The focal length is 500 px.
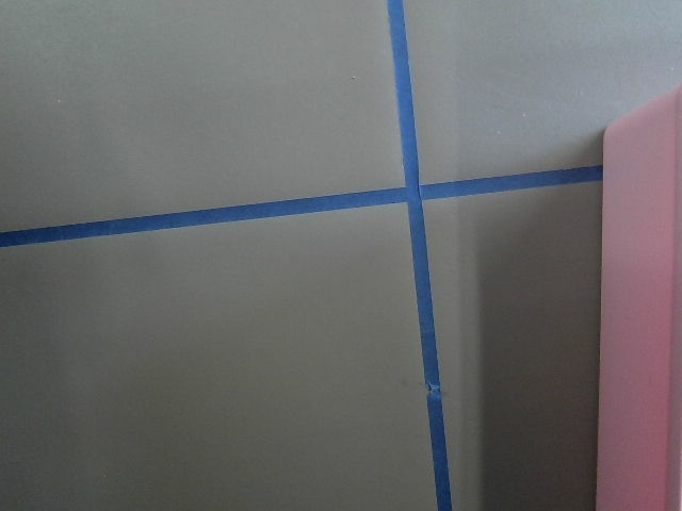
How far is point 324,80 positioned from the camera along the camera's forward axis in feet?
1.041

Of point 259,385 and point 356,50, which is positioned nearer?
point 356,50

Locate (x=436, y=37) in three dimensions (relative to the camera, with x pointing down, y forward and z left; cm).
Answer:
(-14.0, 31.3, -6.0)

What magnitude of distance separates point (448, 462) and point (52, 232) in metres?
0.310

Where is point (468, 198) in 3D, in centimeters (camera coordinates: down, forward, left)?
(-3.9, 32.3, -8.2)

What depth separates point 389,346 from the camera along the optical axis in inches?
13.14

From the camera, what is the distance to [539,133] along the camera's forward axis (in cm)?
31.7

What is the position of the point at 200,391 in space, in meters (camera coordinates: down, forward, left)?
(0.091, 0.340, 0.096)

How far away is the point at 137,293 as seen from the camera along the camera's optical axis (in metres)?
0.334

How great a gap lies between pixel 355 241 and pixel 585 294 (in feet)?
0.511

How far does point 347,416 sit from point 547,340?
14.4 centimetres

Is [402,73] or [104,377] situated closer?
[402,73]

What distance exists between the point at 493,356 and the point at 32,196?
12.83 inches

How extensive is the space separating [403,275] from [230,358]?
0.130m

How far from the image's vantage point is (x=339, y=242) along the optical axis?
327 mm

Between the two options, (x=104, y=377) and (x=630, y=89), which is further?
(x=104, y=377)

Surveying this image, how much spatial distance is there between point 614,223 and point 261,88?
234 mm

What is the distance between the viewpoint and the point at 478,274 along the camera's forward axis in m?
0.327

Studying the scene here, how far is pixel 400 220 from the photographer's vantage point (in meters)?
0.325

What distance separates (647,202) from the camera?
0.854 ft

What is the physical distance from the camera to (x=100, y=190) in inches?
12.89
